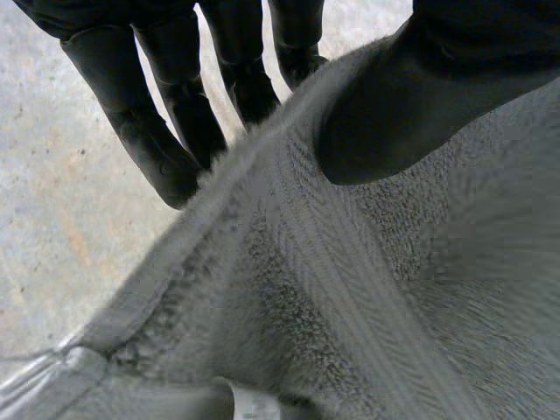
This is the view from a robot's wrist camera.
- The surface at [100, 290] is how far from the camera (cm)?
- That's 58.5 cm.
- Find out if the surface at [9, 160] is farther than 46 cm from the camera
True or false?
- True.
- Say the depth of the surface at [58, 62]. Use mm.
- It's 664 mm away.
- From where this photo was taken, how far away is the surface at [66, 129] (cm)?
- 63.7 cm, roughly.
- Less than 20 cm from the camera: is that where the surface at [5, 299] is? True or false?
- False.
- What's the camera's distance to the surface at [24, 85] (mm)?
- 649 mm from the camera.
